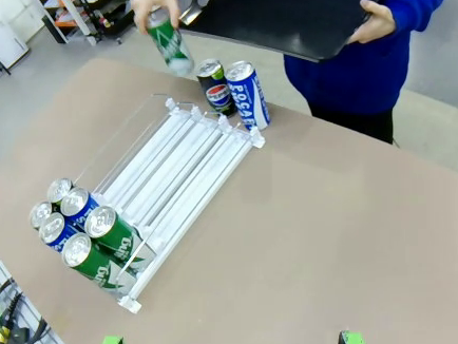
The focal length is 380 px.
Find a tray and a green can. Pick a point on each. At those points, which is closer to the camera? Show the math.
Tray: at (298, 12), depth: about 61.9 cm
Green can: at (103, 227), depth: about 51.1 cm
Depths: 51.1 < 61.9
Answer: green can
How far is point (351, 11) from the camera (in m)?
0.58
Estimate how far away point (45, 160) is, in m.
0.86
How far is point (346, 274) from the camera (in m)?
0.53
